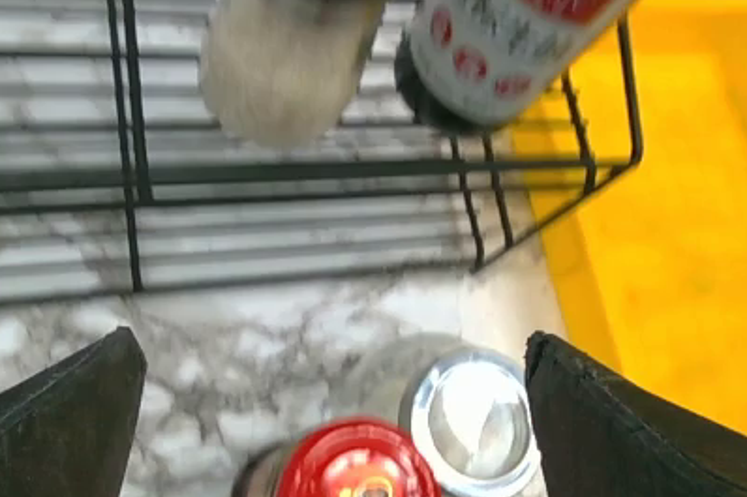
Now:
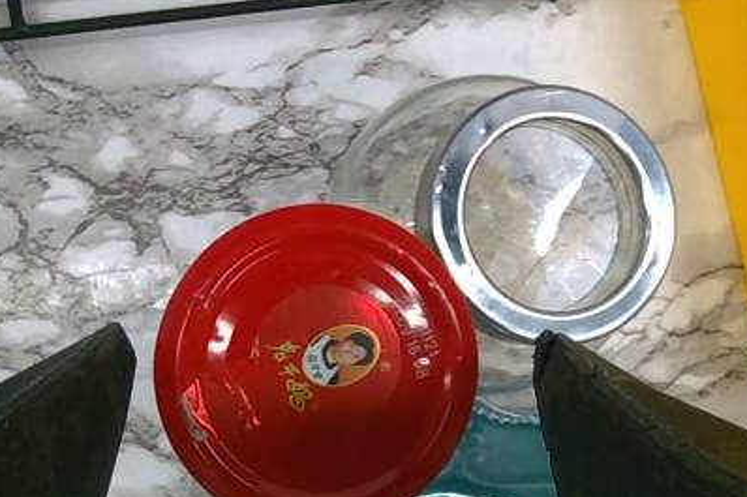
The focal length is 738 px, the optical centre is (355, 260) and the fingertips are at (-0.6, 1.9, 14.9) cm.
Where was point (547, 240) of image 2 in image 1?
[476, 438]
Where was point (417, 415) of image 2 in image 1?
out of view
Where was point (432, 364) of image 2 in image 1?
out of view
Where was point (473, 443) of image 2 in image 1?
out of view
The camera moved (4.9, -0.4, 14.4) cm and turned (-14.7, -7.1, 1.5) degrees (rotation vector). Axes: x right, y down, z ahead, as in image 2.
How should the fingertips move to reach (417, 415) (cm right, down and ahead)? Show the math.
Match in image 1: out of view, so can't triangulate
Depth by eye: about 14.6 cm
Right of the camera = (x - centre x) * depth / focal length = (417 - 355) * 14.6 / 738 = 1.2 cm
Down from the camera = (y - centre y) * depth / focal length = (415 - 260) * 14.6 / 738 = 3.1 cm
Offset = (right, down, depth) - fingertips = (1.2, 3.1, 14.6) - (-0.6, 1.9, 14.9) = (1.8, 1.2, -0.3) cm
Between the fingers? yes
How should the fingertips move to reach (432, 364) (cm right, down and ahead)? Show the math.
Match in image 1: out of view, so can't triangulate
Depth by eye: about 14.7 cm
Right of the camera = (x - centre x) * depth / focal length = (432 - 355) * 14.7 / 738 = 1.5 cm
Down from the camera = (y - centre y) * depth / focal length = (364 - 260) * 14.7 / 738 = 2.1 cm
Offset = (right, down, depth) - fingertips = (1.5, 2.1, 14.7) - (-0.6, 1.9, 14.9) = (2.1, 0.2, -0.2) cm
Between the fingers? maybe
